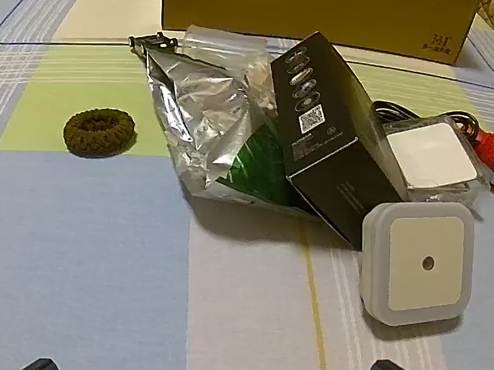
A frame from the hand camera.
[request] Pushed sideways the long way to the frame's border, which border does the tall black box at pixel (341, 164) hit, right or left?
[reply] left
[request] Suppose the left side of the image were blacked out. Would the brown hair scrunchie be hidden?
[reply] yes
